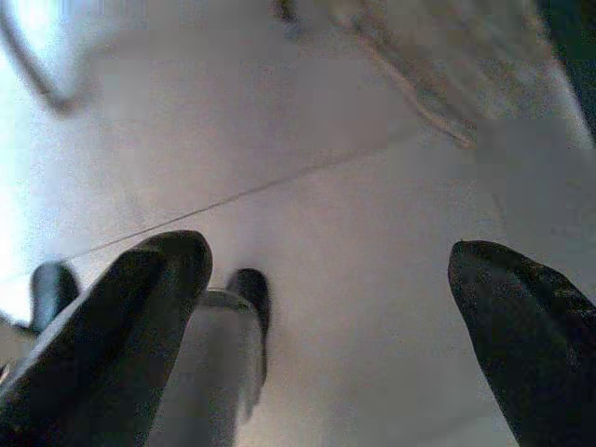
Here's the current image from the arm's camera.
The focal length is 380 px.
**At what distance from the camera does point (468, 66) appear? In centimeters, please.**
60.6 cm.

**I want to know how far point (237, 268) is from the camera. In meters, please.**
0.590 m.

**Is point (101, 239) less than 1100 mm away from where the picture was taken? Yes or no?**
Yes.

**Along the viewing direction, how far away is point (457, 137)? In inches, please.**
23.9 in.

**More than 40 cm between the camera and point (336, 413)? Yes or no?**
Yes.

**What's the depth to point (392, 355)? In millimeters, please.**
589 mm.

